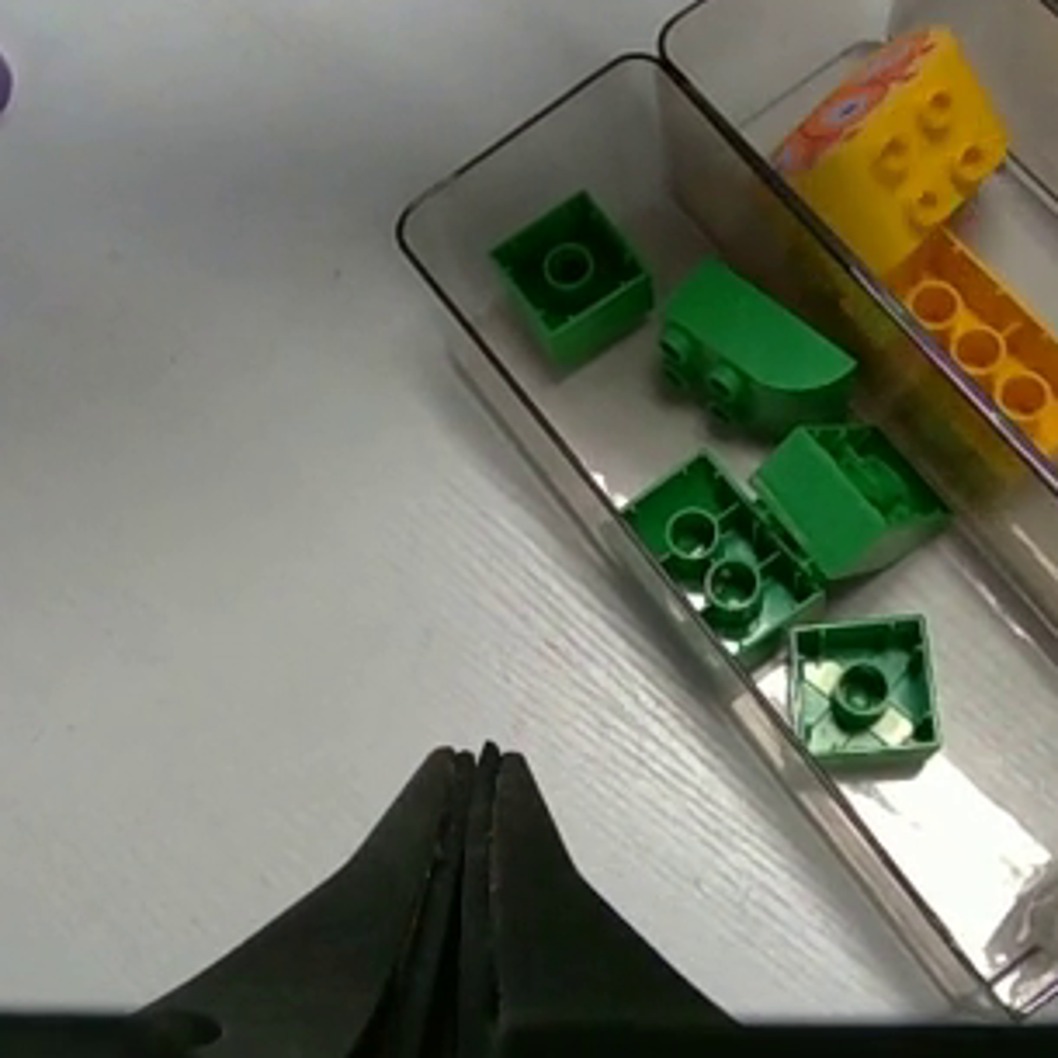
Query: To move the view from the yellow brick seen at (893, 154) over to the small green brick seen at (577, 282), should the camera pan left or right?
(1) left (2) right
Result: 1
Query: Would pushing the yellow brick seen at (893, 154) to the left, as seen from the camera, move it toward the small green brick seen at (577, 282)?
(1) no (2) yes
Result: 2
